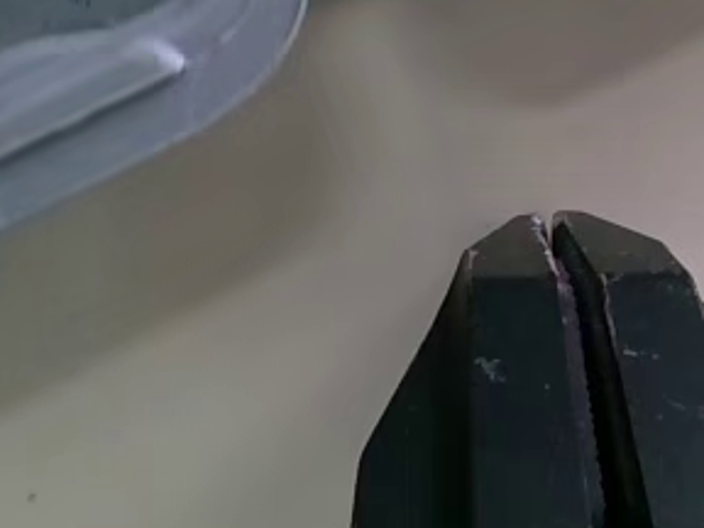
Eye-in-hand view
Give me the direct distance from pixel (228, 326) to pixel (355, 226).
A: 0.6 in
B: 1.1 in

A

Farther one, pixel (487, 455) or pixel (133, 333)?
A: pixel (133, 333)
B: pixel (487, 455)

A

Depth of pixel (602, 13) from the viewer?
A: 3.9 in
B: 0.5 in
C: 1.9 in
D: 0.9 in

A

If I'm looking through this camera, how far away is pixel (389, 314)?
A: 2.4 in
B: 3.8 in

B

Any idea how far pixel (487, 455) is from pixel (133, 333)?
A: 1.1 in
B: 1.7 in

B

